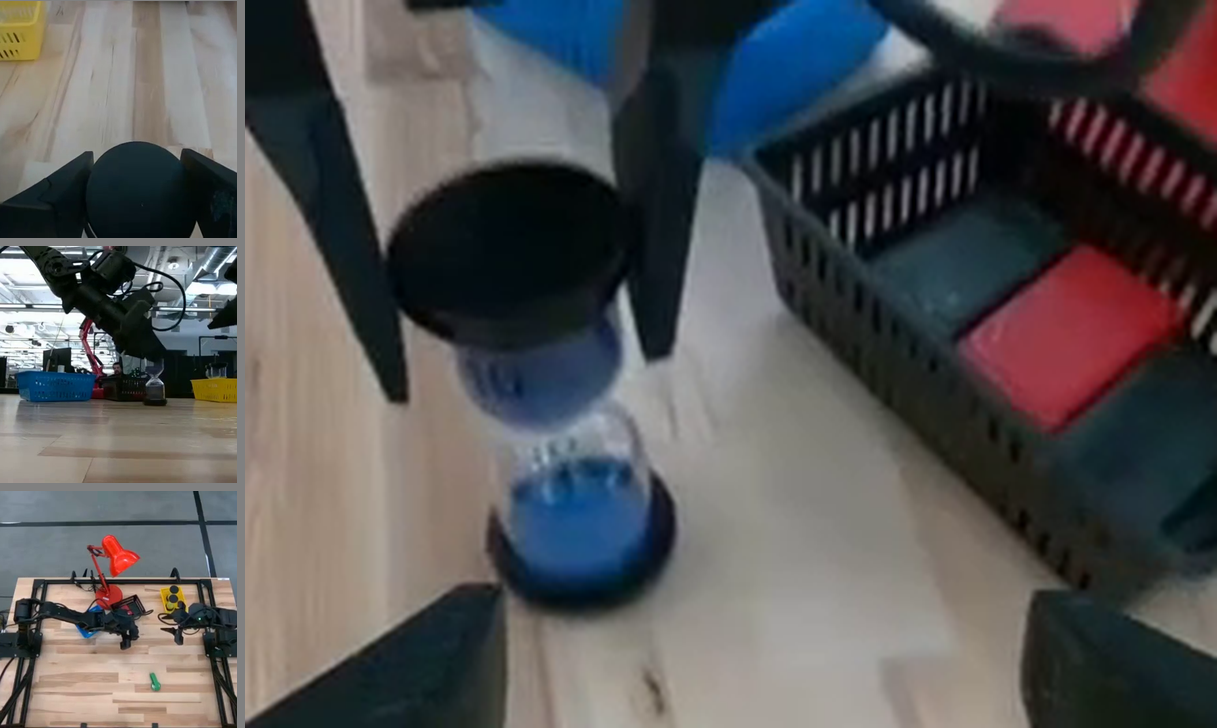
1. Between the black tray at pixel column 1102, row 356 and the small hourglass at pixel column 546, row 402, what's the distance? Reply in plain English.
Straight-line distance, the black tray at pixel column 1102, row 356 to the small hourglass at pixel column 546, row 402: 16.6 cm.
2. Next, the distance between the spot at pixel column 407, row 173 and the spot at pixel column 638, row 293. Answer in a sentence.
The distance of the spot at pixel column 407, row 173 from the spot at pixel column 638, row 293 is about 18.2 cm.
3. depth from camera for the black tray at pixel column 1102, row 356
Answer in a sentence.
The photo places the black tray at pixel column 1102, row 356 at a depth of 32.7 cm.
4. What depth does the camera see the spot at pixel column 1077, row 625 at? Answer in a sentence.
Seen from the camera, the spot at pixel column 1077, row 625 lies at a depth of 9.8 cm.
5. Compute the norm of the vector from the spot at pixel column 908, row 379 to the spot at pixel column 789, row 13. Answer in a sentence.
Taking depth into account, the spot at pixel column 908, row 379 and the spot at pixel column 789, row 13 are 12.5 cm apart.
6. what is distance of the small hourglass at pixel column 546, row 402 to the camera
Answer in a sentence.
The depth of the small hourglass at pixel column 546, row 402 is 22.8 cm.
